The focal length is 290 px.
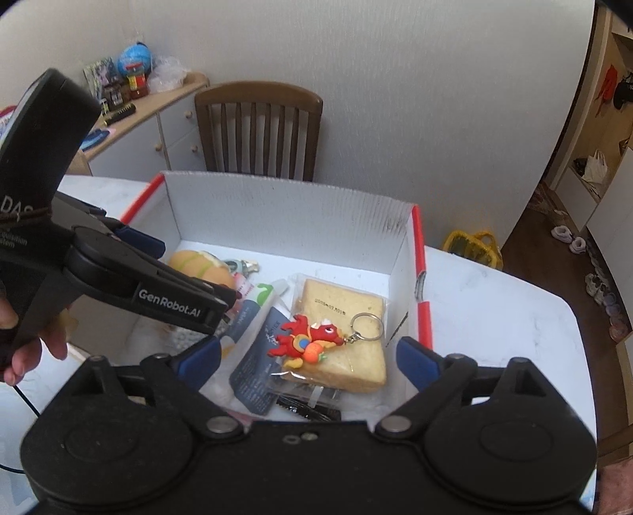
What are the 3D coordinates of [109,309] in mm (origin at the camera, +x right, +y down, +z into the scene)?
(-196, 38, 237)

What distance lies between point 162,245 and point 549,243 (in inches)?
93.44

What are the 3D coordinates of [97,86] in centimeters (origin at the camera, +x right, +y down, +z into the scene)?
(-71.0, -61.2, 63.9)

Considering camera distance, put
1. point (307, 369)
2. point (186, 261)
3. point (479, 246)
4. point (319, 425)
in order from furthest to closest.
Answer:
point (479, 246)
point (186, 261)
point (307, 369)
point (319, 425)

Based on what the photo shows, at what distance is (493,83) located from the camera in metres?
0.669

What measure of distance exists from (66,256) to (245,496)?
0.117 meters

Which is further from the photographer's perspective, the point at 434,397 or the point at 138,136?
the point at 138,136

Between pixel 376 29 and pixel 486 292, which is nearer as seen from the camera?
pixel 486 292

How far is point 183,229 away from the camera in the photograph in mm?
357

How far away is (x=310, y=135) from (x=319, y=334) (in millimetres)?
828

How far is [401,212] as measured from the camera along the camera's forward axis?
0.282 m

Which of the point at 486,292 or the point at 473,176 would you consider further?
the point at 473,176

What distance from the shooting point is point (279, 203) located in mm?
305

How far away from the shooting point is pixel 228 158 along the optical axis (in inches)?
41.54

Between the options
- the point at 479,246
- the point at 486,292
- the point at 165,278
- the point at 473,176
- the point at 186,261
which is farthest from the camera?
the point at 479,246

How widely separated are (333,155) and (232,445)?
3.602 feet

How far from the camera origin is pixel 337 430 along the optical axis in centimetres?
5.6

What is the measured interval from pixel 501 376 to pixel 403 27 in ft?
3.186

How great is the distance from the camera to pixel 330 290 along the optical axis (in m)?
0.281

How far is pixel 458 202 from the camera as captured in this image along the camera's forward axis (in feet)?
3.441

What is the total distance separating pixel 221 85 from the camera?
826 mm

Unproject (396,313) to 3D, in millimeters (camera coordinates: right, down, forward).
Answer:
(83, 41, 273)

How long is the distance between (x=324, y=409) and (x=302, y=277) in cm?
15.9
